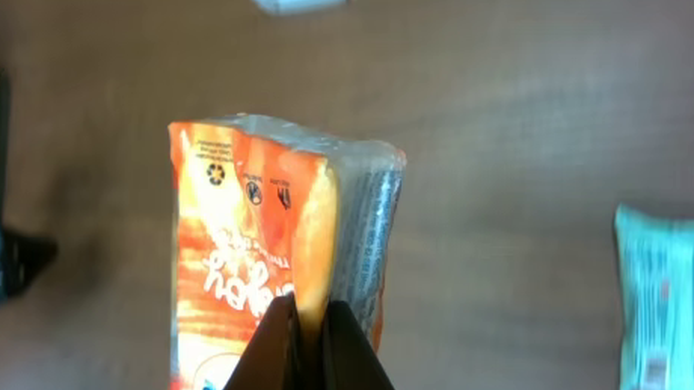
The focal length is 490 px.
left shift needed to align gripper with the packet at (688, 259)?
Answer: no
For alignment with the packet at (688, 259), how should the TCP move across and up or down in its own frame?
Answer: 240 mm right, 127 mm down
